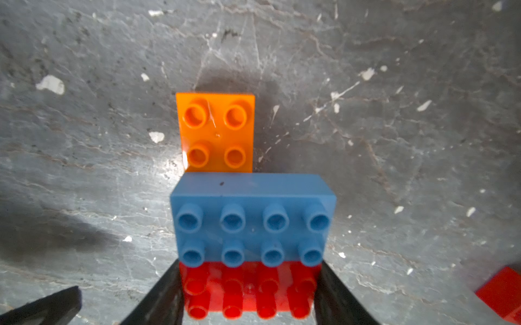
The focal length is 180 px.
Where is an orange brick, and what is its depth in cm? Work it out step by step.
Location: (216, 116)
Opposite edges: (180, 132), (253, 133)
Span in pixels = √((253 - 180)² + (133 - 132)²) = 73 px
Physical span ≈ 3.0 cm
Distance from the camera = focal length · physical span / span in pixels = 180 · 3.0 / 73 = 7.4 cm
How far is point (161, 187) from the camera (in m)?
0.102
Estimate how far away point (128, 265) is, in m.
0.122
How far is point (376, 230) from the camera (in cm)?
12.0
